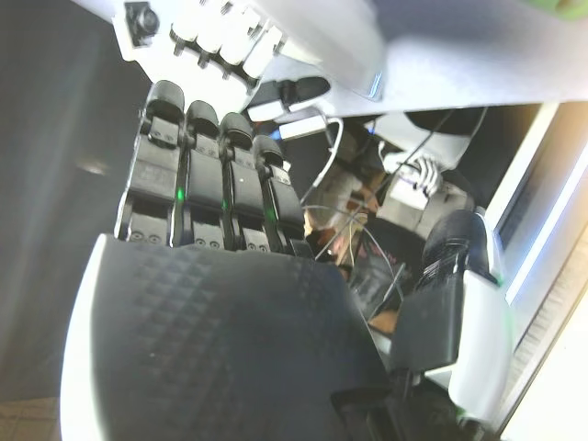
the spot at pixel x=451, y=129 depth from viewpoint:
36.0 inches.
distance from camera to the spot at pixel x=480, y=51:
9.3 inches.
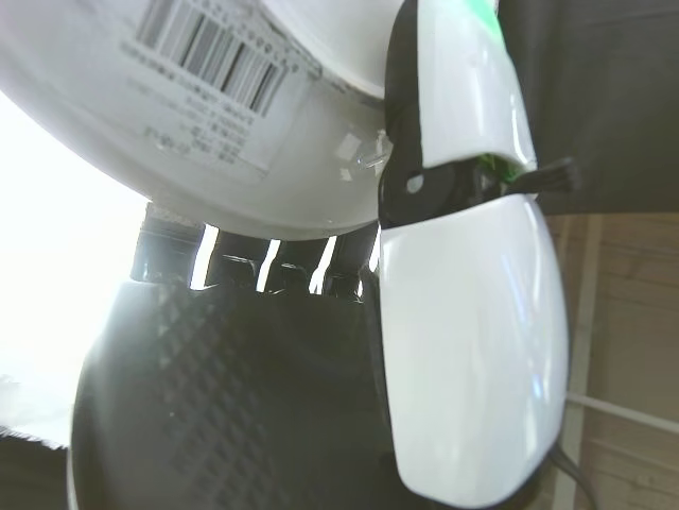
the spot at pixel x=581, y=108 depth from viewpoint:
25.5 inches.
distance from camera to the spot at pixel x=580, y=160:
27.5 inches.
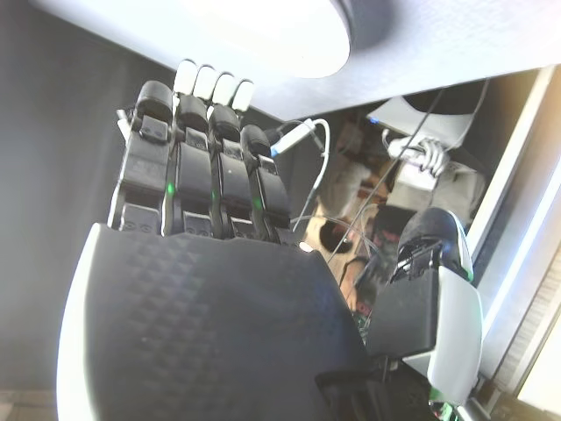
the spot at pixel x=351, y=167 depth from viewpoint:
69.8 inches.
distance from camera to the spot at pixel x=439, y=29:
9.9 inches.
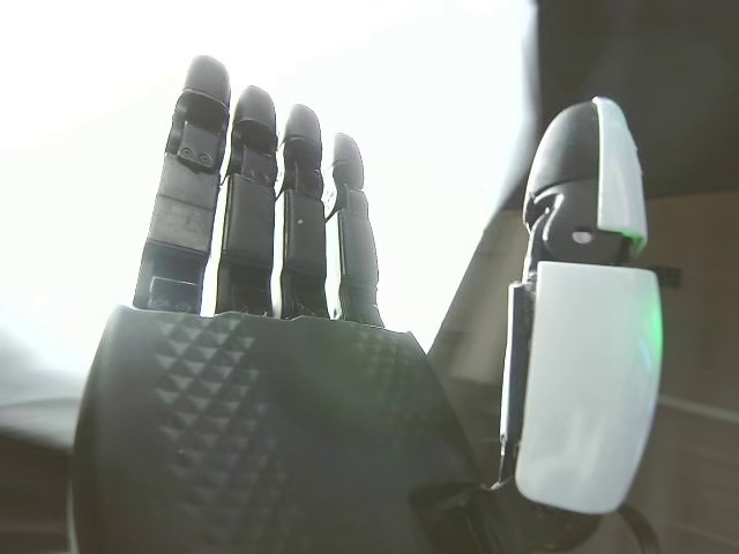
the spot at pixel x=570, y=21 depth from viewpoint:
26.1 inches.
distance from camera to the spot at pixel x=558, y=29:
26.8 inches.
